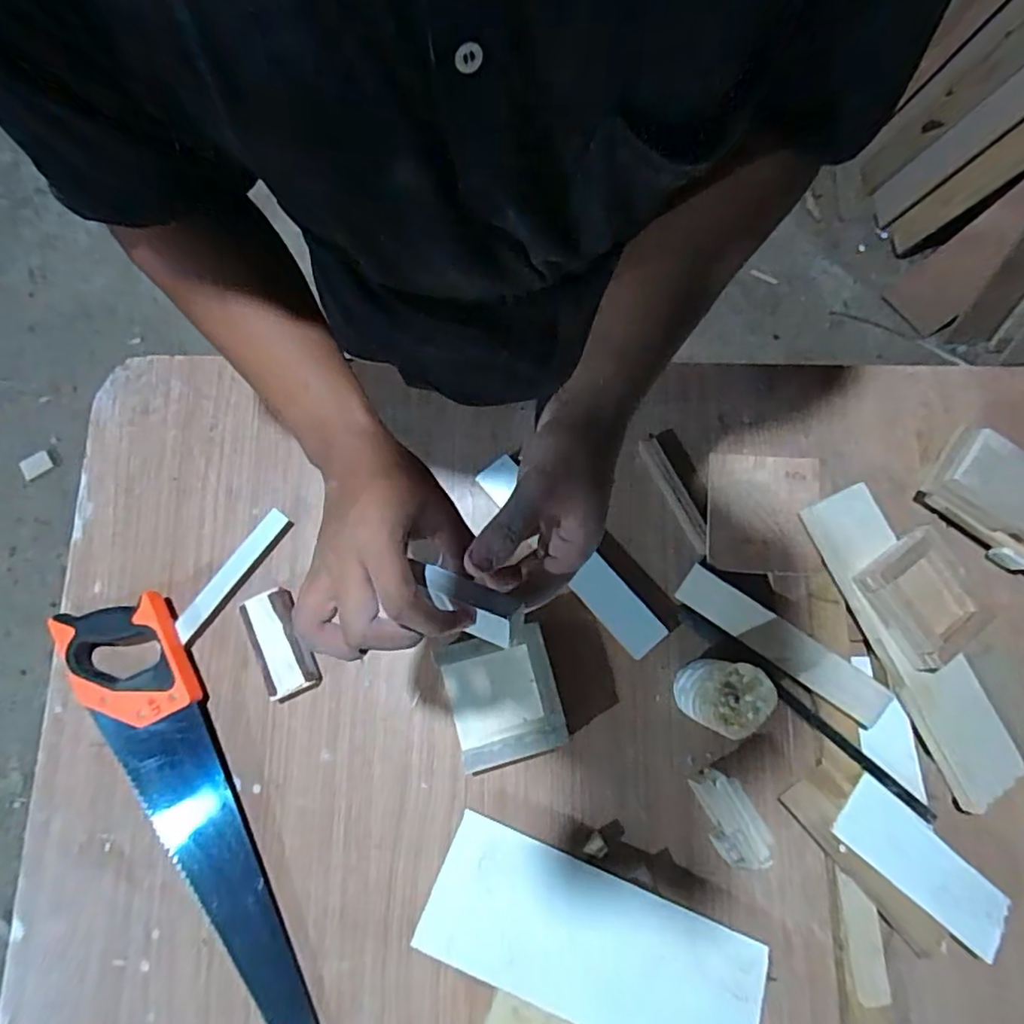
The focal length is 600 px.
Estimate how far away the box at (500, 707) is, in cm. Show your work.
Endpoints: (475, 639), (508, 765)
True size ≈ 13.1 cm
Size in the image = √((508 − 475)² + (765 − 639)²) = 130 px
Depth = focal length × true size / size in the image = 600 × 13.1 / 130 = 60.5 cm
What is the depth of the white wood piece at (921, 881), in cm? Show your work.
Endpoints: (846, 801), (1002, 933)
True size ≈ 19.3 cm
Size in the image = √((1002 − 846)² + (933 − 801)²) = 204 px
Depth = focal length × true size / size in the image = 600 × 19.3 / 204 = 56.8 cm
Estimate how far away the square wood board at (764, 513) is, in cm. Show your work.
Endpoints: (764, 455), (764, 574)
True size ≈ 12.8 cm
Size in the image = 574 − 455 = 119 px
Depth = focal length × true size / size in the image = 600 × 12.8 / 119 = 64.5 cm
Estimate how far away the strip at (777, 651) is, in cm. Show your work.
Endpoints: (685, 575), (884, 712)
True size ≈ 24.6 cm
Size in the image = √((884 − 685)² + (712 − 575)²) = 242 px
Depth = focal length × true size / size in the image = 600 × 24.6 / 242 = 61.0 cm
